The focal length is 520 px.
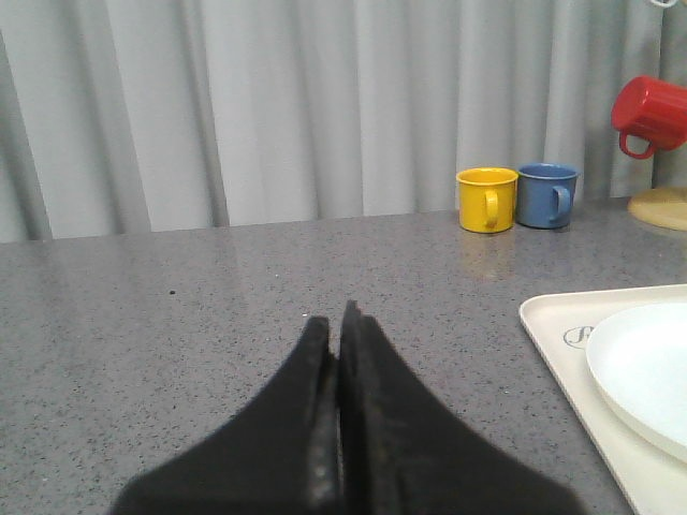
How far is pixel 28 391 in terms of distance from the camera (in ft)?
1.415

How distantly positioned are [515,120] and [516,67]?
71 mm

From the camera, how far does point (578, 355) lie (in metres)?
0.416

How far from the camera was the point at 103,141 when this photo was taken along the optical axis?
0.752m

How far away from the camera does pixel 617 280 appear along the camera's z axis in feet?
1.743

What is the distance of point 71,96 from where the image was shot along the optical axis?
2.333 ft

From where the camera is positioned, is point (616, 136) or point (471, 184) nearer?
point (471, 184)

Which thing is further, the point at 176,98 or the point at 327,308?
the point at 176,98

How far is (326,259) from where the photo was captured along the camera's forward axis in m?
0.640

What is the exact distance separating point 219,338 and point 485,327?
24.1cm

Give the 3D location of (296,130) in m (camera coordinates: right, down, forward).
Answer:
(-0.066, -0.143, 0.726)

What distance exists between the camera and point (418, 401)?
0.081 meters

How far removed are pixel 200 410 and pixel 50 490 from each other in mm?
102

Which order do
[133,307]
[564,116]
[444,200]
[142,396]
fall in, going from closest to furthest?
1. [142,396]
2. [133,307]
3. [564,116]
4. [444,200]

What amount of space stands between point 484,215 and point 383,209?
0.163 m

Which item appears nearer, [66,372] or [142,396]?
[142,396]

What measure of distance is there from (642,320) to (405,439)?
0.436m

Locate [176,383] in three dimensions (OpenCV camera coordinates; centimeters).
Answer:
(-13.5, 12.1, 42.5)

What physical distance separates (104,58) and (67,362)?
42.9 cm

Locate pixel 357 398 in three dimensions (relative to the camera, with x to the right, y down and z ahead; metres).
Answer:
(0.002, 0.028, 0.090)

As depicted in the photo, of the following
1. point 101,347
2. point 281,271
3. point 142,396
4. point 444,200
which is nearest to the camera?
point 142,396

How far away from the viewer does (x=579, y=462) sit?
1.049ft

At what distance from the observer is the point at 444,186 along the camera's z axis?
76.6cm
